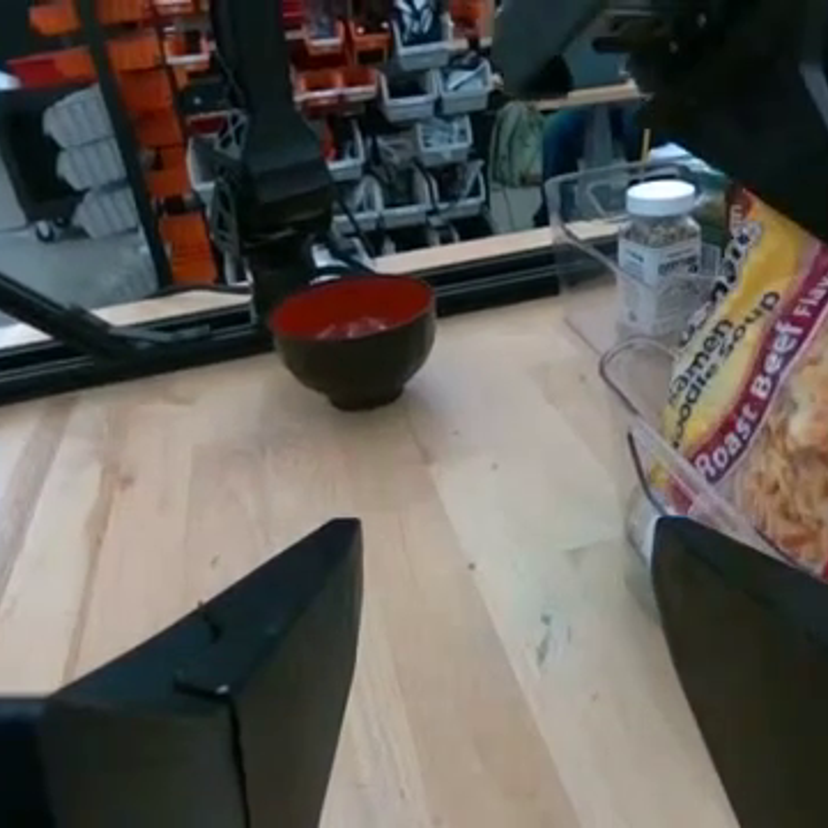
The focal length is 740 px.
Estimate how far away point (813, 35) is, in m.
0.214
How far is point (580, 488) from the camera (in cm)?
41.3
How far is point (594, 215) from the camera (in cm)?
60.4
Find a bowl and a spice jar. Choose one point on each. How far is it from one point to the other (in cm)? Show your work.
Bowl: at (387, 302), depth ≈ 53.7 cm
Spice jar: at (668, 286), depth ≈ 49.2 cm
Gap in the image plane ≈ 18.9 cm
Depth gap = 53.7 − 49.2 = 4.5 cm
Distance = √(gap in the image plane² + depth gap²) = √(18.9² + 4.5²) = 19.4 cm
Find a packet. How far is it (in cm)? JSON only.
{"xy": [826, 355], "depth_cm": 22.6}
